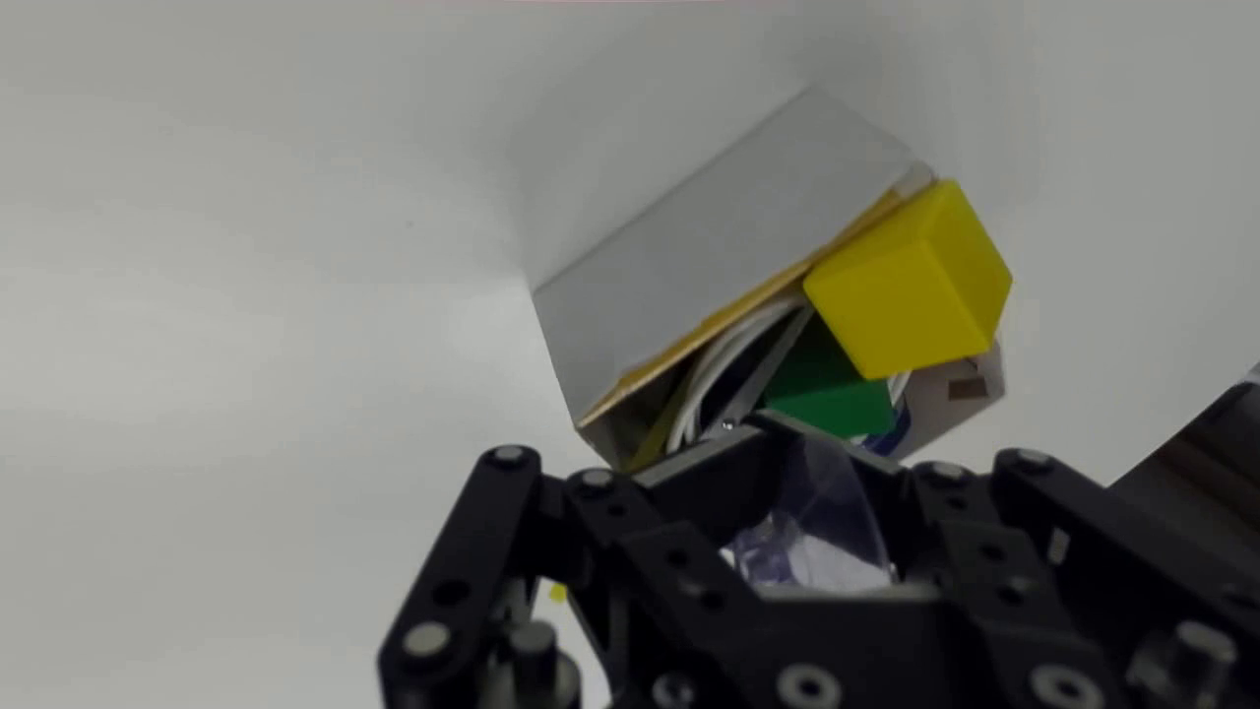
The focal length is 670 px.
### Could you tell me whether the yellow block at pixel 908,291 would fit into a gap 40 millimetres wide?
No

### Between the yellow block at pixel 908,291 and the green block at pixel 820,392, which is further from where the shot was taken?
The green block

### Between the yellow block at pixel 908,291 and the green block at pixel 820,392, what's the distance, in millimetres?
74 millimetres

